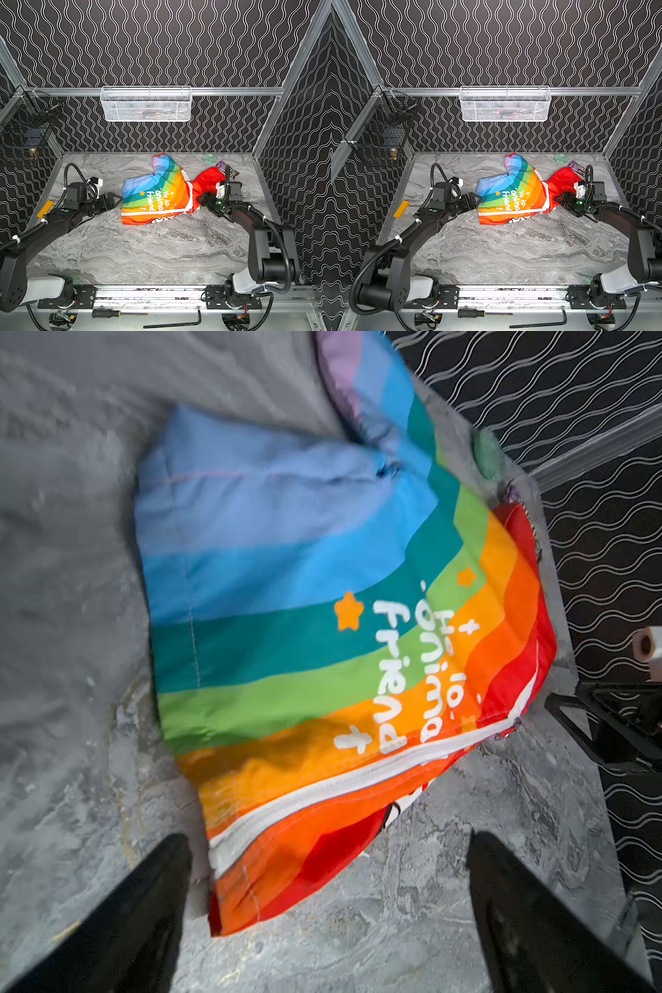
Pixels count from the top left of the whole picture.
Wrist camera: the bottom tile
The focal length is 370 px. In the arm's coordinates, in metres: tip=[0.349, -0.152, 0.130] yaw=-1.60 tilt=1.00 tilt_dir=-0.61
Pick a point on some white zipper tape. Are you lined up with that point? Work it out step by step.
White zipper tape: pixel (357, 784)
Where the gripper would land, going straight down: (195, 824)
Gap right in the picture: about 0.100 m
Gap up in the picture: about 0.014 m
Picture right, in the arm's axes = (cos(yaw), sin(yaw)) = (cos(-1.60), sin(-1.60)) = (-0.029, -1.000)
Picture up, in the arm's axes = (-sin(yaw), cos(yaw)) = (1.000, -0.029)
Move = gap right * picture right + gap up * picture up = 0.100 * (-0.029, -1.000) + 0.014 * (1.000, -0.029) = (0.011, -0.100) m
New position = tip + move = (0.349, -0.152) + (0.011, -0.100) = (0.360, -0.252) m
Distance to move = sqrt(0.011^2 + (-0.100)^2) = 0.101 m
Lined up (within 0.02 m)? 0.101 >= 0.02, so no
